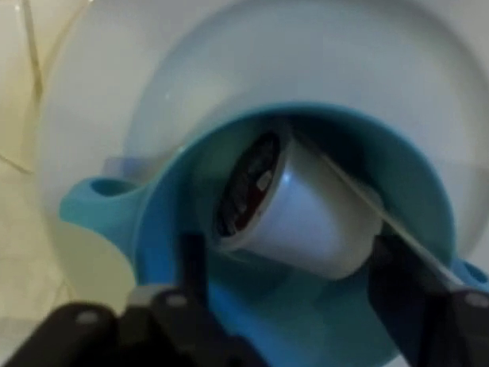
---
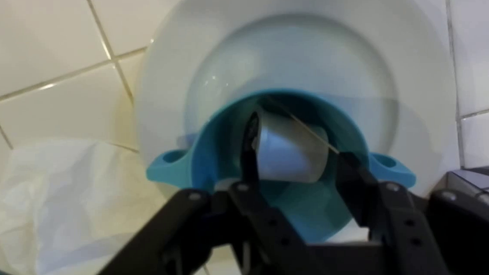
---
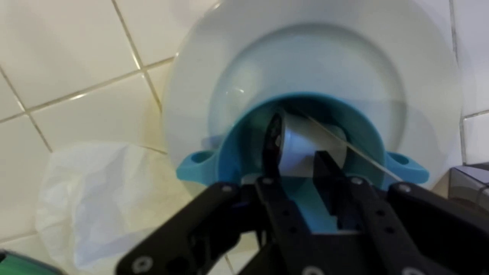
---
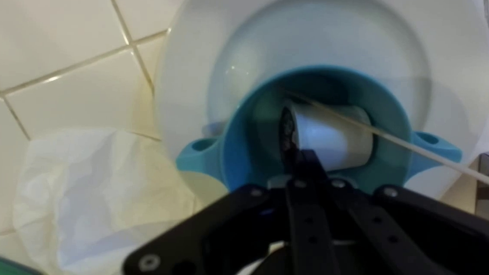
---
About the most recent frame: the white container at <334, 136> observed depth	17.5 centimeters
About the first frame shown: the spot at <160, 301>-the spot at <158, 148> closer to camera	The spot at <160, 301>
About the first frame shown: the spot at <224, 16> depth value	21.2 centimeters
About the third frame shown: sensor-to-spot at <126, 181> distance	24.8 centimeters
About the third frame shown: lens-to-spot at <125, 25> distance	20.7 centimeters
